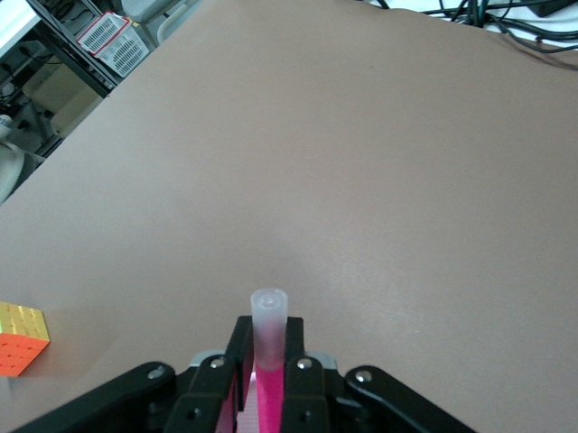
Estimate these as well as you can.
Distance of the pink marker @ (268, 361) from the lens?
Close to 15.4 cm.
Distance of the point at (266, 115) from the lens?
Close to 45.2 cm.
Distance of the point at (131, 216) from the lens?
Close to 48.1 cm.
